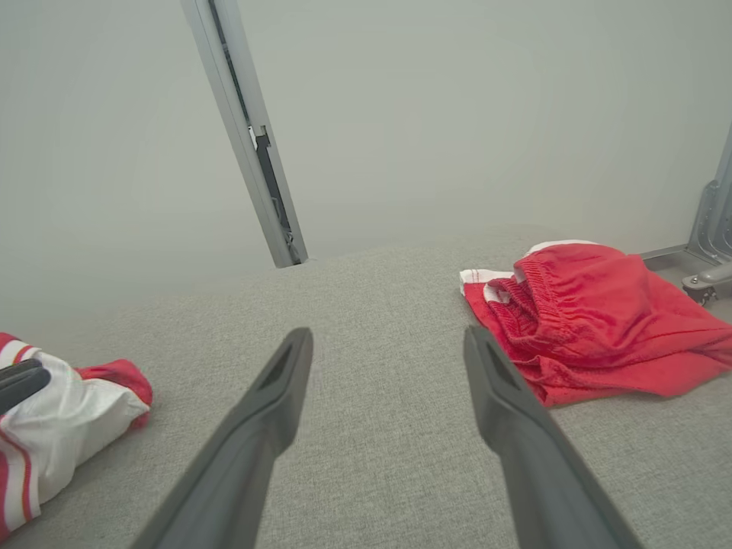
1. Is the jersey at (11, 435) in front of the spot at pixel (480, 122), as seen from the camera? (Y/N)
Y.
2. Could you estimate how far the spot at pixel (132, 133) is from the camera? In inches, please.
Around 25.4 inches.
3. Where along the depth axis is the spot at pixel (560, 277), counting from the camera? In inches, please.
Close to 10.8 inches.
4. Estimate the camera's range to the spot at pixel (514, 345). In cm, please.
25.2 centimeters or so.
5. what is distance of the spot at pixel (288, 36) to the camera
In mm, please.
It's about 619 millimeters away.
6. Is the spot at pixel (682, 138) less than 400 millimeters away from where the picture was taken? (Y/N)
N.
